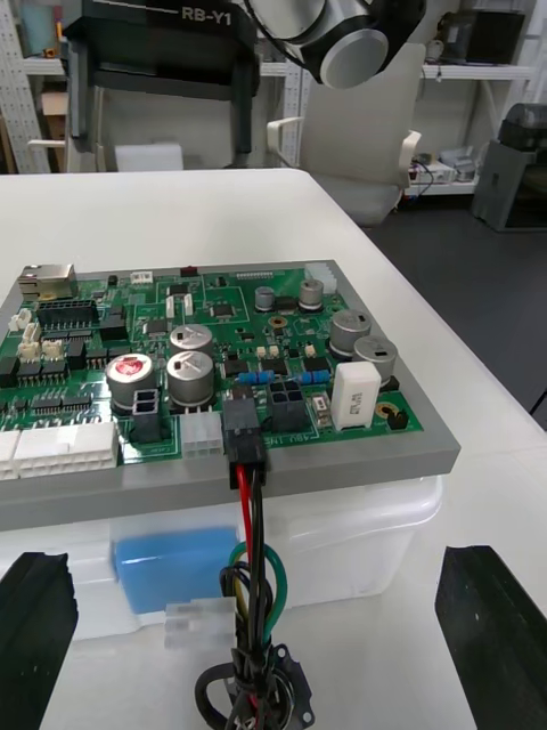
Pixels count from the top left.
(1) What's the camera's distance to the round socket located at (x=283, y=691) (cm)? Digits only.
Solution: 18.1
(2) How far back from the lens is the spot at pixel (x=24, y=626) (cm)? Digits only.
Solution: 8.2
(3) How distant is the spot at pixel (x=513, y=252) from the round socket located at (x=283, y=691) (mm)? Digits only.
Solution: 3315
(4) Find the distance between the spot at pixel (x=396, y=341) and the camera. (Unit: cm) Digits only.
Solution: 49.8
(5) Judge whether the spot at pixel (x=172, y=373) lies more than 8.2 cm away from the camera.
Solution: yes
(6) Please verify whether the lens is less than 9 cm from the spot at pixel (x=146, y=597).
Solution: no
